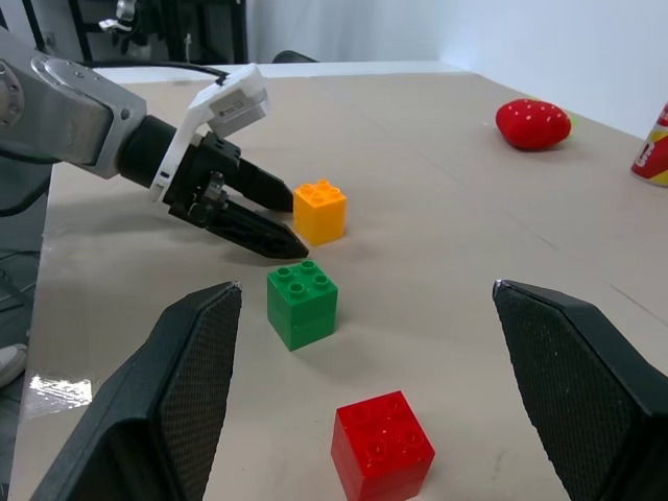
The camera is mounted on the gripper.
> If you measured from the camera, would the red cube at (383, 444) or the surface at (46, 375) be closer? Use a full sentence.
Between the red cube at (383, 444) and the surface at (46, 375), the lens is nearest to the red cube at (383, 444).
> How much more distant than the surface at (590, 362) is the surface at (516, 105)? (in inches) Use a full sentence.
How much farther the surface at (516, 105) is than the surface at (590, 362) from the camera: 18.8 inches.
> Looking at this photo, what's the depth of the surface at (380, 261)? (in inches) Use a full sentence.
In camera coordinates, the surface at (380, 261) has a depth of 12.6 inches.
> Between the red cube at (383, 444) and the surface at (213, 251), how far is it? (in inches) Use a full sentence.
From the surface at (213, 251) to the red cube at (383, 444) it is 7.9 inches.
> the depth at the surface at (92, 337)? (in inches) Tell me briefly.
The surface at (92, 337) is at a depth of 9.4 inches.
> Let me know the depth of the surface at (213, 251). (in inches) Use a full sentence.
The camera is separated from the surface at (213, 251) by 12.3 inches.
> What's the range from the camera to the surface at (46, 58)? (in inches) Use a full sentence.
The camera sees the surface at (46, 58) at a depth of 10.0 inches.
